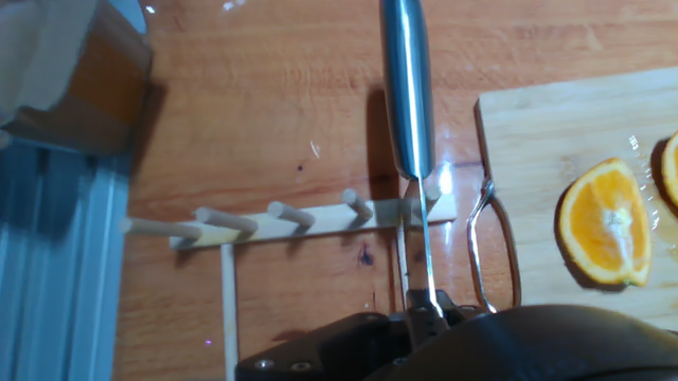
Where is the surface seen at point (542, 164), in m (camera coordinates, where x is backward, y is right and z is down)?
(-0.336, 0.138, -0.020)

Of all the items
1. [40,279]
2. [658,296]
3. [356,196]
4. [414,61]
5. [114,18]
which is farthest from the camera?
[40,279]

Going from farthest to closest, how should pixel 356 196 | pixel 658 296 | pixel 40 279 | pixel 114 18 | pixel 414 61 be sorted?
pixel 40 279
pixel 114 18
pixel 658 296
pixel 356 196
pixel 414 61

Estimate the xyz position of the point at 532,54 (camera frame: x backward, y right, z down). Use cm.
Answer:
(-36.9, 14.3, -10.6)

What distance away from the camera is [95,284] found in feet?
1.238

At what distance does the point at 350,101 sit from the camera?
0.380 m

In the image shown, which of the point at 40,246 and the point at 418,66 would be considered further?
the point at 40,246

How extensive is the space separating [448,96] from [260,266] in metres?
0.195

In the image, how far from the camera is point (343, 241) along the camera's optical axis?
0.359 metres

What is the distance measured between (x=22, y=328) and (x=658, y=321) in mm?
463

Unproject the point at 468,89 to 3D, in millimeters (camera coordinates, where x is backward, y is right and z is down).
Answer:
(-370, 95, -80)

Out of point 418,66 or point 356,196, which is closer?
point 418,66

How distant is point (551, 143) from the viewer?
13.31 inches

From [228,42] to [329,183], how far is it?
0.150m

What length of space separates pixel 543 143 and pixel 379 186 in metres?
0.120

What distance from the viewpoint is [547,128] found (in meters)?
0.340

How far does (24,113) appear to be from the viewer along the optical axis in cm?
28.8

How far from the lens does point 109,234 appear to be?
15.10 inches

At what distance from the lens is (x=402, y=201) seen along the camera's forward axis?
341mm

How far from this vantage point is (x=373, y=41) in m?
0.386

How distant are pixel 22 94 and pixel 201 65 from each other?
154 millimetres

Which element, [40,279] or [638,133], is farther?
[40,279]

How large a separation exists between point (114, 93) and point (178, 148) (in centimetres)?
6.1
